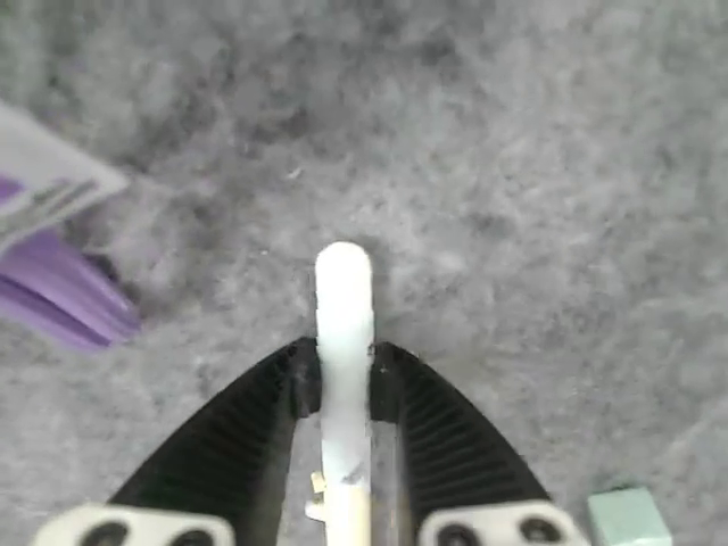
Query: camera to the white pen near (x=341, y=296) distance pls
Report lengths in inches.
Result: 4.9
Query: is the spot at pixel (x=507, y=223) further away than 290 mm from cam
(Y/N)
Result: N
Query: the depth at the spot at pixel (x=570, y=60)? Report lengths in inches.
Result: 4.0
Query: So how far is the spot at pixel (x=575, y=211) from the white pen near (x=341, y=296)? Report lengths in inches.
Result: 2.3
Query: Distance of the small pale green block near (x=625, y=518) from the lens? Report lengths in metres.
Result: 0.154
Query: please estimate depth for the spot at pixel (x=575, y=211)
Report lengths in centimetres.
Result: 11.7
